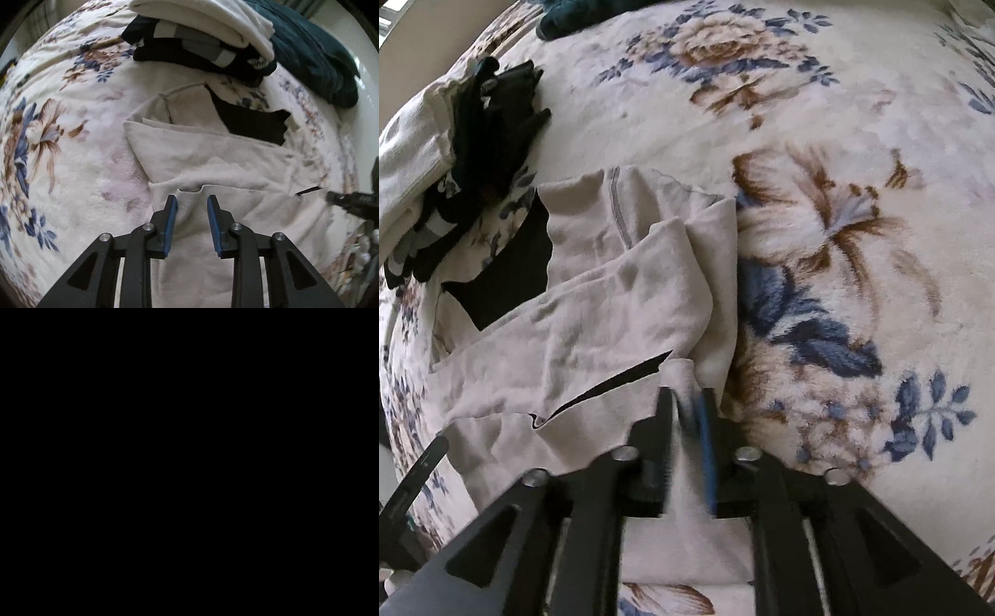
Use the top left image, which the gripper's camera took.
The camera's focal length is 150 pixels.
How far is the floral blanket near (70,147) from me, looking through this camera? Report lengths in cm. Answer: 13.4 cm
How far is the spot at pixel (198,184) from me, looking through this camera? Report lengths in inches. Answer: 5.8 in
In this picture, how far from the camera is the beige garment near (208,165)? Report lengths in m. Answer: 0.163 m
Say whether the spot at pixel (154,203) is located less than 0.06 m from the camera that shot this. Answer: nope
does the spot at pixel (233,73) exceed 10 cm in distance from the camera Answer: yep
